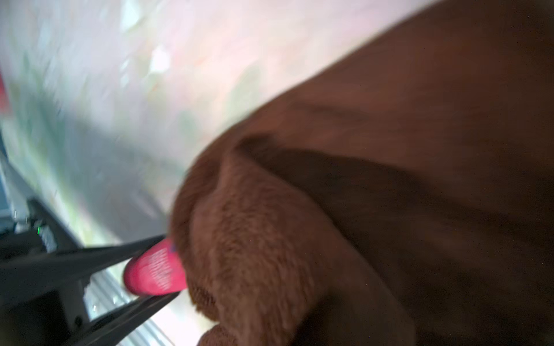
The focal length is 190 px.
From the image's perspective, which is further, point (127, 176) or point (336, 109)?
point (127, 176)

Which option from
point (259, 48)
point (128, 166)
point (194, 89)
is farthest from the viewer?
point (128, 166)

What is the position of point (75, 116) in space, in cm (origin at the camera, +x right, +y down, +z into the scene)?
(-20.3, -5.6, 19.4)

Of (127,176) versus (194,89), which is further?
(127,176)

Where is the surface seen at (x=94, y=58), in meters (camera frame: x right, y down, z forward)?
(-0.145, -0.088, 0.154)

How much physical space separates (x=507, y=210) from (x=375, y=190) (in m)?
0.04

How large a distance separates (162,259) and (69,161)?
0.22m

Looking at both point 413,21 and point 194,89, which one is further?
point 194,89

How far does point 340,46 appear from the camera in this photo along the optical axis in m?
0.07

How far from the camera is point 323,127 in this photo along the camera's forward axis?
0.08 meters

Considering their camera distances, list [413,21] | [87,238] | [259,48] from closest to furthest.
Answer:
[413,21] < [259,48] < [87,238]

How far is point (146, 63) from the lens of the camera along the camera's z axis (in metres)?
0.12

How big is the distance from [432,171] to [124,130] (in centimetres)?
19.7

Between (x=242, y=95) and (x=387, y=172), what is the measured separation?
0.07 metres

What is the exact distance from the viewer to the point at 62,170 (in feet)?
0.82

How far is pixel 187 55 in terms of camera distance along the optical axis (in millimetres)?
106

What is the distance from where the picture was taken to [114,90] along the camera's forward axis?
0.15 metres

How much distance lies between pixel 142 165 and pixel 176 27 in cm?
9.5

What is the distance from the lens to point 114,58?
0.460 feet

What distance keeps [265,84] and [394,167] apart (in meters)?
0.06

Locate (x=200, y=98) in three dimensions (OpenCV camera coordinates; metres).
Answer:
(-0.042, -0.040, 0.108)

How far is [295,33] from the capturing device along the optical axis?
77 millimetres

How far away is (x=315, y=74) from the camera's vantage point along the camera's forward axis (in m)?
0.08
